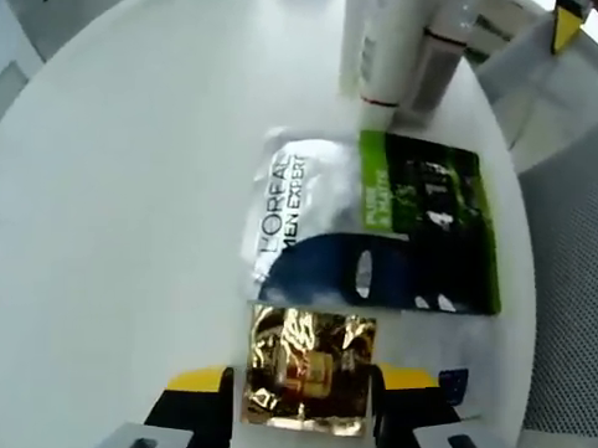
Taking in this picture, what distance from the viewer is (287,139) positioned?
173 mm

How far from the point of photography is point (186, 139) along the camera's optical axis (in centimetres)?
17.9

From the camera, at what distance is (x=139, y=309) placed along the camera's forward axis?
129 mm

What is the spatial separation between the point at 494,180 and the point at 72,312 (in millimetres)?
328

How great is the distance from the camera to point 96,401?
102 mm

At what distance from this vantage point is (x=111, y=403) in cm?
10.3

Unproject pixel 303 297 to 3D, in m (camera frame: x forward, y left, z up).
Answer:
(0.129, -0.002, -0.037)

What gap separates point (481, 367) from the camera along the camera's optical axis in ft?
0.357

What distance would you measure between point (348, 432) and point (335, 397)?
0.85 inches

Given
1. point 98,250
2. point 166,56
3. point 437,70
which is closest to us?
point 437,70

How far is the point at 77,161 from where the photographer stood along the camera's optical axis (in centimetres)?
18.5

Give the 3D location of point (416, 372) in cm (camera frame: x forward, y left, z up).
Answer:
(8.2, -4.6, -5.6)

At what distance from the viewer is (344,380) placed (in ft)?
0.369

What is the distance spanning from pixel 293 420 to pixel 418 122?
0.680 ft

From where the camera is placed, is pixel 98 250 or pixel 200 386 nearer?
pixel 200 386

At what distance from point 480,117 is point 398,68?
0.445ft

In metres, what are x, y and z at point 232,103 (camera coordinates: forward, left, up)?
(0.193, 0.052, 0.099)

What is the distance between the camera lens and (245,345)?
0.121 m

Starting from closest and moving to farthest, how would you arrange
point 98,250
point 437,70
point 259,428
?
point 259,428
point 437,70
point 98,250

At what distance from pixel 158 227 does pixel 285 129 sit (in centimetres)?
10.8

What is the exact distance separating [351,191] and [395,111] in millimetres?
62

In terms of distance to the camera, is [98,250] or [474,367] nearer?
[474,367]

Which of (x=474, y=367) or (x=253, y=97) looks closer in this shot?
(x=474, y=367)
